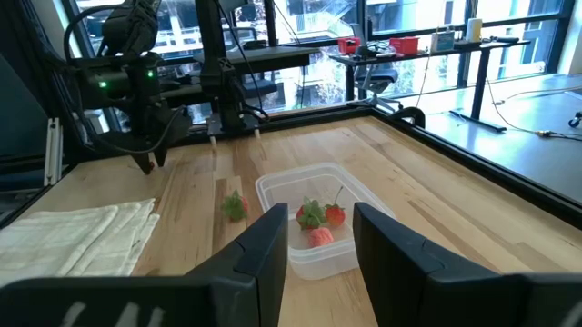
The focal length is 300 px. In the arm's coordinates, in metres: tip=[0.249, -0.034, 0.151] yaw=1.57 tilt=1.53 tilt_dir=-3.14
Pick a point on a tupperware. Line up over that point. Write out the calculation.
Tupperware: at (315, 238)
Spot straight below the gripper: below the image
Offset right in the image ~ -0.002 m
Offset up in the image ~ 0.201 m
Image right, in the arm's axes = (cos(yaw), sin(yaw)) = (cos(1.57), sin(1.57)) = (0.001, 1.000)
Image up, in the arm's axes = (-sin(yaw), cos(yaw)) = (-1.000, 0.001)
Move = offset right * image right + offset up * image up = -0.002 * (0.001, 1.000) + 0.201 * (-1.000, 0.001) = (-0.201, -0.002) m
New position = tip + move = (0.249, -0.034) + (-0.201, -0.002) = (0.048, -0.036) m
Distance to move = sqrt((-0.201)**2 + (-0.002)**2) = 0.201 m
Lined up to begin with (within 0.02 m)? 0.201 >= 0.02, so no
